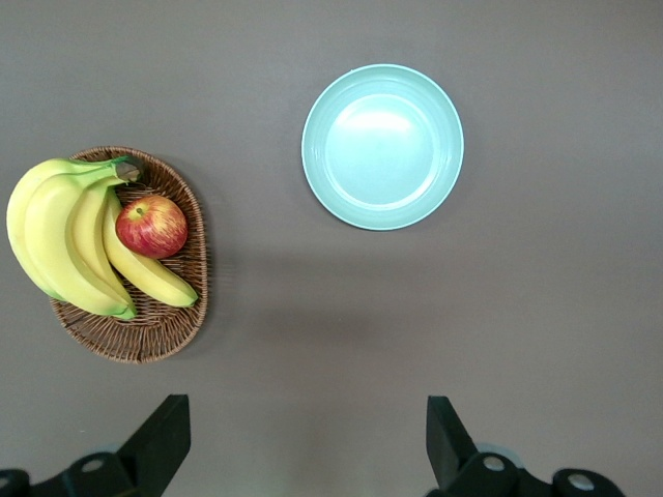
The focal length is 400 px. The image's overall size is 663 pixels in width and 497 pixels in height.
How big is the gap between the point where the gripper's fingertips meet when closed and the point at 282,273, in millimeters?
383

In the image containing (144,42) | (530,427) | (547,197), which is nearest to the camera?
(144,42)

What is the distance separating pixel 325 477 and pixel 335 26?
0.626 metres

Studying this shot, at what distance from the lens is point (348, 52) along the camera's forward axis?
0.488 meters

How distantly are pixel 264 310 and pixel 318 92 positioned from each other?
292 mm

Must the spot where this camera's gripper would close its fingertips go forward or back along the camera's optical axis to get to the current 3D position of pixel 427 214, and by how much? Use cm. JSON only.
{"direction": "forward", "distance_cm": 33.9}

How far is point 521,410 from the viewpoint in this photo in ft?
1.910

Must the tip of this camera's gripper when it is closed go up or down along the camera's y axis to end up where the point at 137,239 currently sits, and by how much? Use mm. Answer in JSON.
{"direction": "up", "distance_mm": 77}

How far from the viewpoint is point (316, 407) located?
58.0 cm

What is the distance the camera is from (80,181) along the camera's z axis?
41.7 cm

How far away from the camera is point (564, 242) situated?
53.7cm

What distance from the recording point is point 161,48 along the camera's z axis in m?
0.484

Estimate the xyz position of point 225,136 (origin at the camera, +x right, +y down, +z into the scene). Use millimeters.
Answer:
(-138, -147, 505)

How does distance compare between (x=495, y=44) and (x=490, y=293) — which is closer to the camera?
(x=495, y=44)

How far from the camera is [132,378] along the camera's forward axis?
0.568 metres

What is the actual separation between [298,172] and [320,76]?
12.0 centimetres

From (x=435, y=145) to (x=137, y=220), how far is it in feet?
1.207

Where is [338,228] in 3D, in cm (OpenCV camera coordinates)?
(0.5, -3.3, 53.0)

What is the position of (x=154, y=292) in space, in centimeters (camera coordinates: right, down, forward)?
(-22.2, 4.9, 49.3)

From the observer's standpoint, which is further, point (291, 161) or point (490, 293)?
point (490, 293)

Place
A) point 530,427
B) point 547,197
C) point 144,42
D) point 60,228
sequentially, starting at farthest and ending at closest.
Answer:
point 530,427, point 547,197, point 144,42, point 60,228

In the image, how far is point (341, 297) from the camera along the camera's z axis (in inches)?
21.58

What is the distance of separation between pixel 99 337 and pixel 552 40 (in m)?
0.692

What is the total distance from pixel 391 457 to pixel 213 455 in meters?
0.264

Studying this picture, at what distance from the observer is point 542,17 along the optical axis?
48.3 centimetres

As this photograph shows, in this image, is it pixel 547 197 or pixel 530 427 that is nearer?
pixel 547 197

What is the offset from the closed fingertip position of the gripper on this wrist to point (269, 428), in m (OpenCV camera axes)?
(-0.085, 0.195, 0.422)
